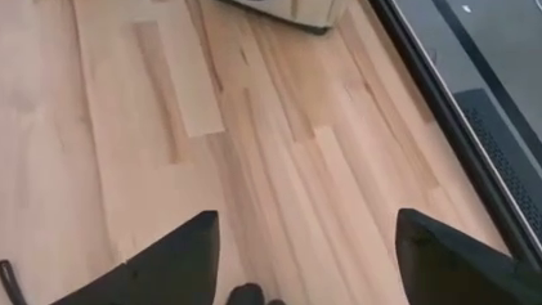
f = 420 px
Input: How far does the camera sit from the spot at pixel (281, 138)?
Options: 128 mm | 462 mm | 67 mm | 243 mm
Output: 462 mm
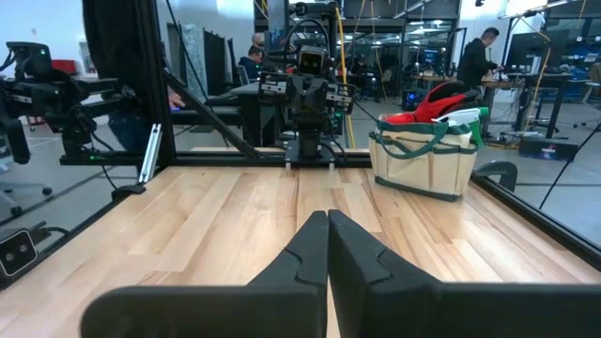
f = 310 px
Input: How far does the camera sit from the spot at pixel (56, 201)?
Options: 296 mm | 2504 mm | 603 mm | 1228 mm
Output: 2504 mm
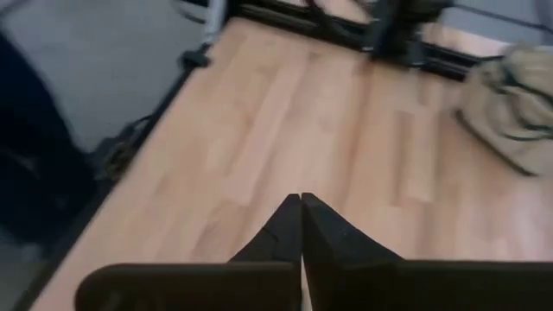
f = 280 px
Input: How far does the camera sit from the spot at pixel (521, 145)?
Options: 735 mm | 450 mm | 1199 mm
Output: 450 mm
